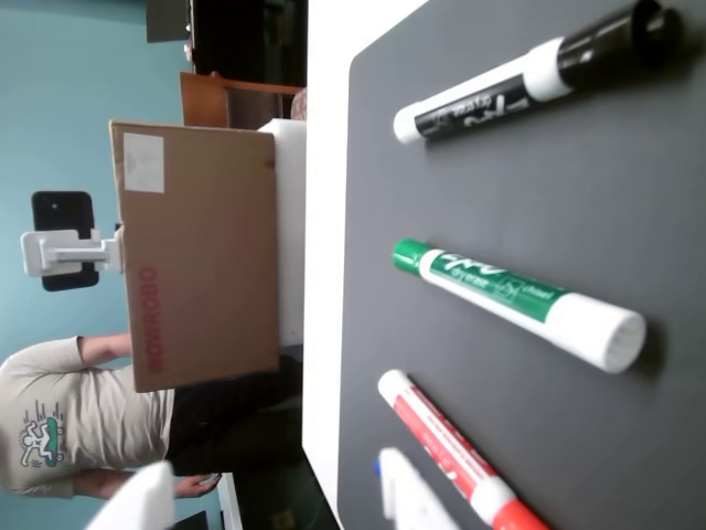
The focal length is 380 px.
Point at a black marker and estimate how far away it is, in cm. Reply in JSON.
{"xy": [638, 35], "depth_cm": 9.4}
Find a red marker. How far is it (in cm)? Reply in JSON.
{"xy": [477, 480], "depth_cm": 15.8}
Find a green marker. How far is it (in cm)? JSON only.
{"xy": [603, 334], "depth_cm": 10.5}
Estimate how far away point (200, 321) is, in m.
0.637
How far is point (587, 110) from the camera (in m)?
0.123
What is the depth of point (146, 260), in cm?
58.9
